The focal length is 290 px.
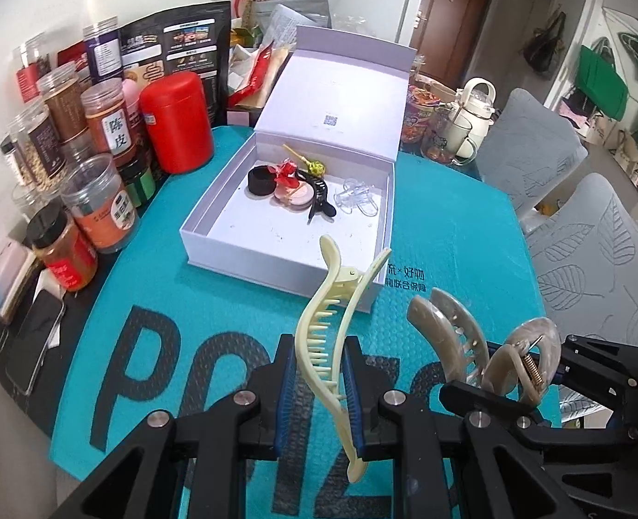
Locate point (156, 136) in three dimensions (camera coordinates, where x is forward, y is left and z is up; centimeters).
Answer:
(35.0, 24.5, 18.9)

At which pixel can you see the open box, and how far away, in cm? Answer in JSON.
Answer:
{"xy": [281, 262], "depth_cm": 27.5}

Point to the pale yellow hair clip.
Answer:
[327, 327]

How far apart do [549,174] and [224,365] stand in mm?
817

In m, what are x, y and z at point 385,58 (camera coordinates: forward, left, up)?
(0.418, -0.123, 0.371)

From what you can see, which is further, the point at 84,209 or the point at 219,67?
the point at 219,67

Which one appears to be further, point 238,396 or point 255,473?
point 255,473

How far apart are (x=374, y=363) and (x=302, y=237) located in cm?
17.7

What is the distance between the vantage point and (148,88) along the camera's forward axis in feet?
1.003

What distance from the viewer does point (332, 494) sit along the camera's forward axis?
0.191 m

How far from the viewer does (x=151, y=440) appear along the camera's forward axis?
0.054 m

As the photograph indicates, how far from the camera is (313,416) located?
0.780ft

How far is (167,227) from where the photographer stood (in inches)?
13.65

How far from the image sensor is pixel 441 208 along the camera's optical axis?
43.2cm

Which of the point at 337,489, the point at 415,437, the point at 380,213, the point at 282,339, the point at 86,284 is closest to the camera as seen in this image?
the point at 415,437

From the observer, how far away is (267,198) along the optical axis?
0.391 metres

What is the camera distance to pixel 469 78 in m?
2.740

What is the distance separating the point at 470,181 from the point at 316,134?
0.310 meters

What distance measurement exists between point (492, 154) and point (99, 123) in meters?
1.006
